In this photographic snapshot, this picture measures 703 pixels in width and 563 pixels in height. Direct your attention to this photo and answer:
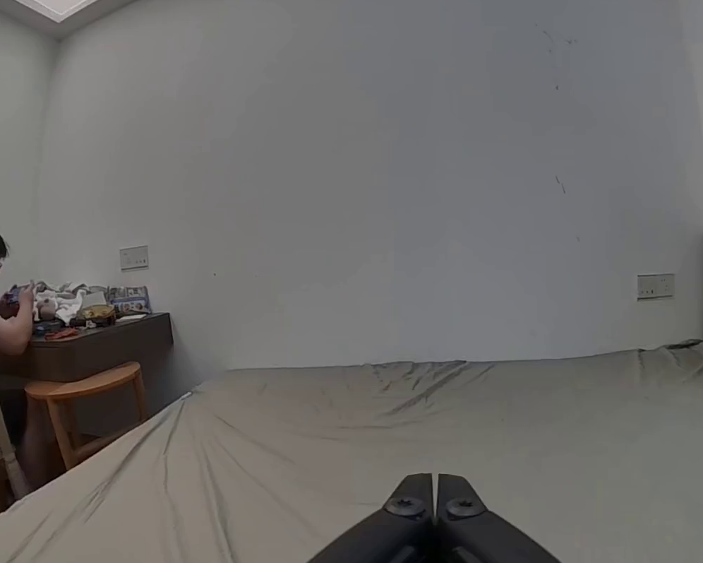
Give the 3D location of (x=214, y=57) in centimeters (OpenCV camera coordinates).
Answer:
(-63.6, -96.1, 155.0)

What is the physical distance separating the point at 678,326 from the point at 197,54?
7.732ft

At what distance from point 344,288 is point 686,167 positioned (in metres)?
1.455

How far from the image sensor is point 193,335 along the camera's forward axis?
5.424ft

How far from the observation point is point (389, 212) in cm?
144.2

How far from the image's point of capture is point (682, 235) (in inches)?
47.06

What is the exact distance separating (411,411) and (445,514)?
99.1 centimetres

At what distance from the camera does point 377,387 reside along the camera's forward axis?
1245mm

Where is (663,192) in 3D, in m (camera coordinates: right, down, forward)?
(1.180, -0.370, 1.205)

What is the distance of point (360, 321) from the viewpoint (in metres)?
1.492

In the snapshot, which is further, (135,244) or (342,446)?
(135,244)

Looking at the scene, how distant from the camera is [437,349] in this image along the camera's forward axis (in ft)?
4.716

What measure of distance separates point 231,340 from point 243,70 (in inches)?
43.56

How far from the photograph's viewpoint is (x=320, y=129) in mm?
1474

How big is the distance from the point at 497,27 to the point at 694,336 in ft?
4.908

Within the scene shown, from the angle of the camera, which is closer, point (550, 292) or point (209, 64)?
point (550, 292)

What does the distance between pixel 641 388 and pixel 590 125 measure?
985 millimetres

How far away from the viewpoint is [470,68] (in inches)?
52.81

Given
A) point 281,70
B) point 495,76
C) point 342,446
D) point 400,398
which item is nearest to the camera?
point 342,446

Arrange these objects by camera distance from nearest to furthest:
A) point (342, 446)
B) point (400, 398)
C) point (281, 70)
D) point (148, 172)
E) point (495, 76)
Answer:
point (342, 446)
point (400, 398)
point (495, 76)
point (281, 70)
point (148, 172)

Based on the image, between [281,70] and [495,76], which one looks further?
[281,70]

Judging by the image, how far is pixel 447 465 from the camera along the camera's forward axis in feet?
2.370

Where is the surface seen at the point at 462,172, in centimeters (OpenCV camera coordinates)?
(38.9, -39.7, 137.7)
